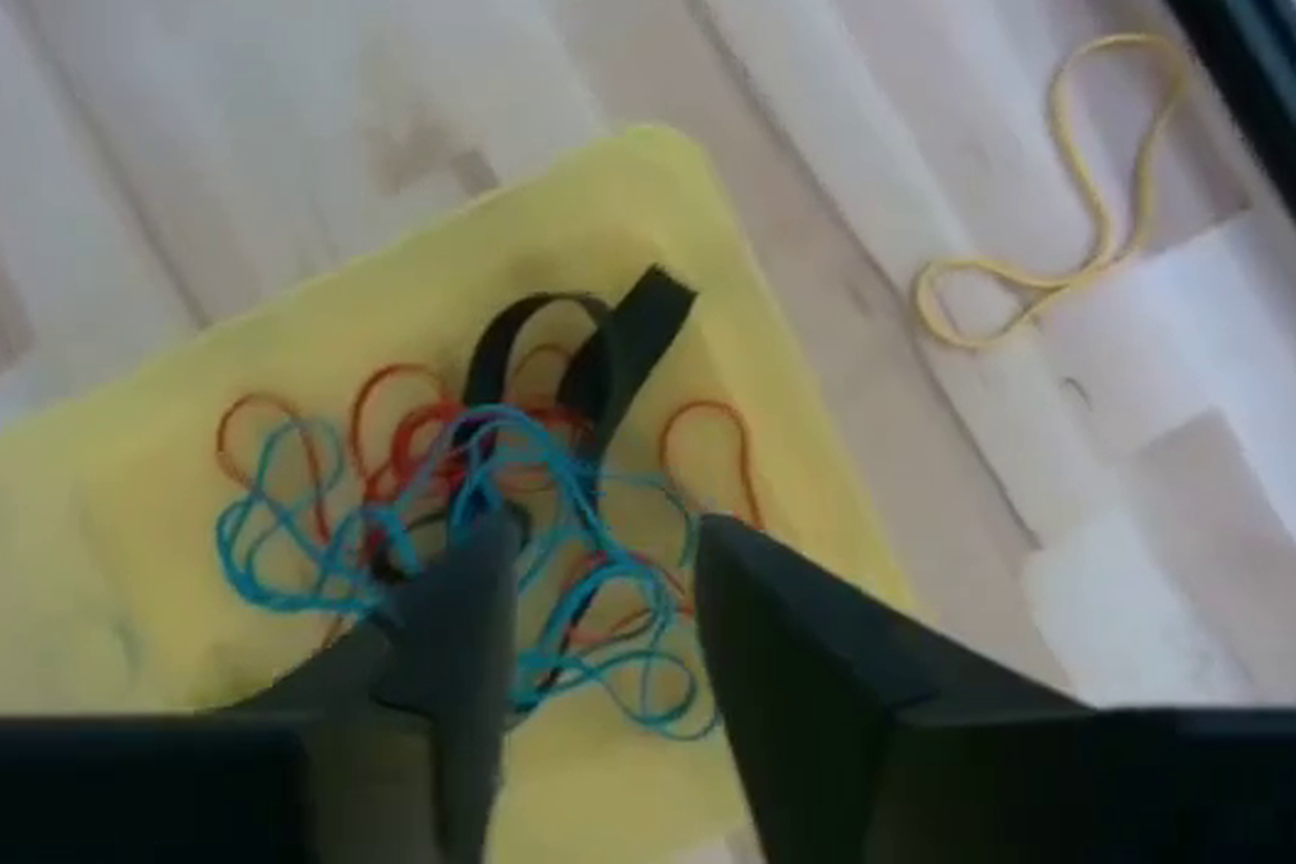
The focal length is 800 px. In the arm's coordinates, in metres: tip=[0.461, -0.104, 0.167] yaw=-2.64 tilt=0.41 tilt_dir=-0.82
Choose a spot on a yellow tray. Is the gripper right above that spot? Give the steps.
Yellow tray: pixel (60, 516)
Going straight down, the gripper lands at: (625, 493)
Offset right in the image ~ -0.208 m
Offset up in the image ~ -0.010 m
Image right, in the arm's axes = (cos(yaw), sin(yaw)) = (cos(-2.64), sin(-2.64)) = (-0.877, -0.481)
Image up, in the arm's axes = (-sin(yaw), cos(yaw)) = (0.481, -0.877)
Move = offset right * image right + offset up * image up = -0.208 * (-0.877, -0.481) + (-0.010) * (0.481, -0.877) = (0.178, 0.109) m
Goal = tip + move = (0.461, -0.104) + (0.178, 0.109) = (0.639, 0.005) m
Distance to move = sqrt(0.178**2 + 0.109**2) = 0.209 m
Lined up (within 0.02 m)? 0.209 >= 0.02, so no
